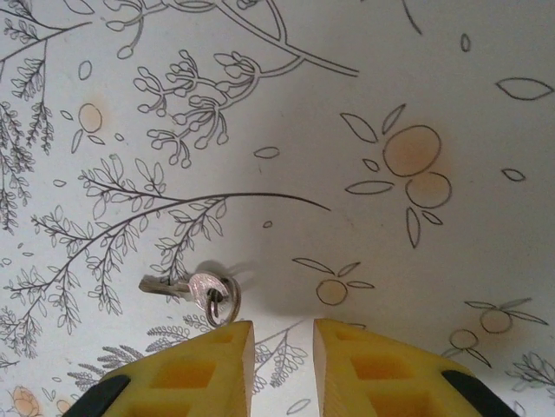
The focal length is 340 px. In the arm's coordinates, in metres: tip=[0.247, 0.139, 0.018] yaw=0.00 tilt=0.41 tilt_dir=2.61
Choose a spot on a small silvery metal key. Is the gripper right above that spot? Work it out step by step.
Small silvery metal key: at (212, 293)
Going straight down, the gripper lands at: (292, 323)
Offset right in the picture ~ -0.025 m
Offset up in the picture ~ 0.007 m
Picture right, in the arm's axes = (cos(yaw), sin(yaw)) = (cos(0.00), sin(0.00)) = (1.000, 0.000)
Picture up, in the arm's axes = (-sin(yaw), cos(yaw)) = (0.000, 1.000)
Move = offset right * picture right + offset up * picture up = -0.025 * (1.000, 0.000) + 0.007 * (0.000, 1.000) = (-0.025, 0.007) m
Target = tip + move = (0.247, 0.139) + (-0.025, 0.007) = (0.222, 0.146) m
Length of the move = sqrt((-0.025)**2 + 0.007**2) = 0.026 m
Lined up (within 0.02 m)? 0.026 >= 0.02, so no
